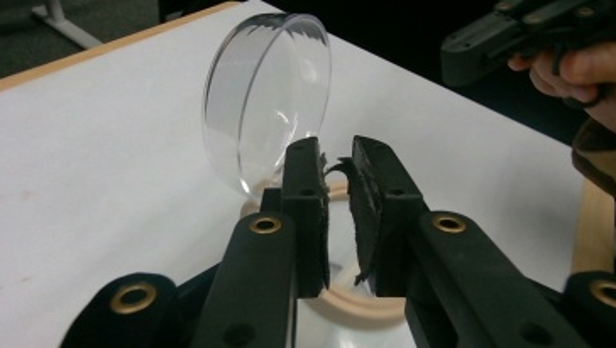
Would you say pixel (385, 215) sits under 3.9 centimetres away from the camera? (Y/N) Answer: N
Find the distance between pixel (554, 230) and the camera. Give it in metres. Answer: 0.352 metres, roughly.
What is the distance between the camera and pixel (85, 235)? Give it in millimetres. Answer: Its depth is about 256 millimetres.
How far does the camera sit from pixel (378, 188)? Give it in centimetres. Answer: It's 8.6 centimetres away.
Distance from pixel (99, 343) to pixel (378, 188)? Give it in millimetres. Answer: Approximately 61 millimetres.
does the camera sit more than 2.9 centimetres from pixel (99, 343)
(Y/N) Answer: Y
